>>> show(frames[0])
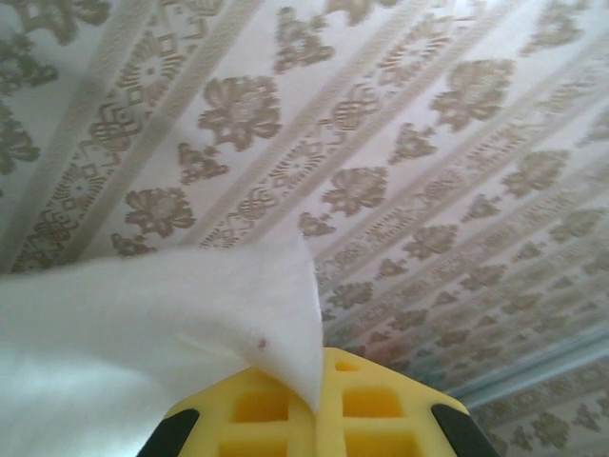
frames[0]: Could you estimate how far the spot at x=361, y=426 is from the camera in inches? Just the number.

2.3

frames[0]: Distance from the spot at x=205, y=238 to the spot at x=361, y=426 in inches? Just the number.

14.1

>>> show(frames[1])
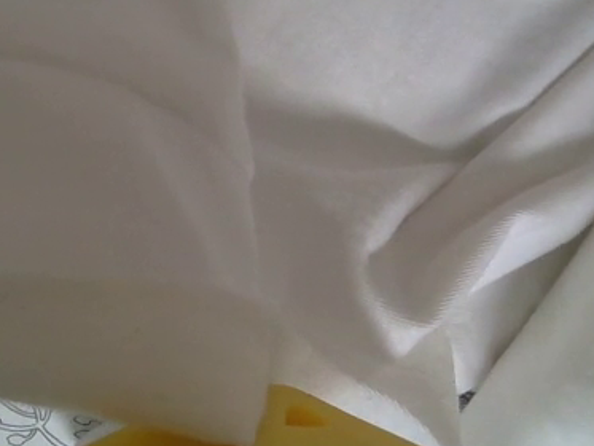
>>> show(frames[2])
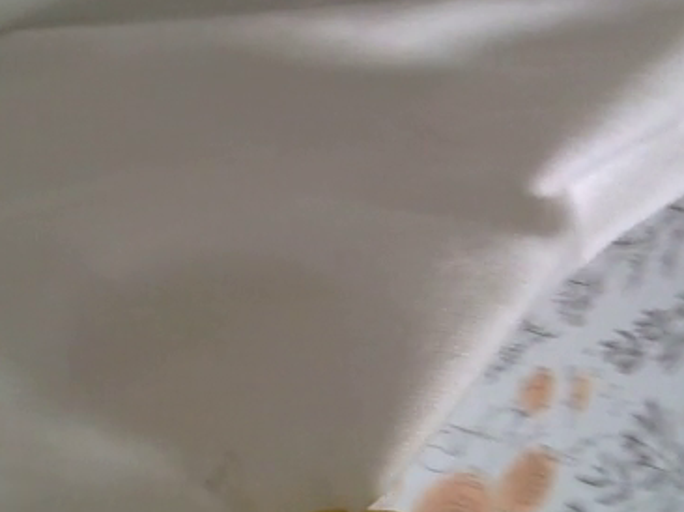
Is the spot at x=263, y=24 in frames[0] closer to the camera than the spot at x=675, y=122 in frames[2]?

No.

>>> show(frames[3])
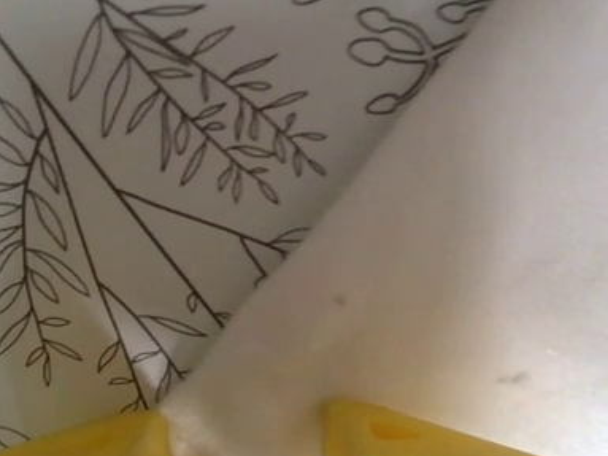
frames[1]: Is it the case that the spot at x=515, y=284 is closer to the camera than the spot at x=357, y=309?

No.

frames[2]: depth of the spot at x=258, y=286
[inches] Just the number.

6.2

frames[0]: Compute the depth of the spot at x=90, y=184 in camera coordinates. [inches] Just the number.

12.8

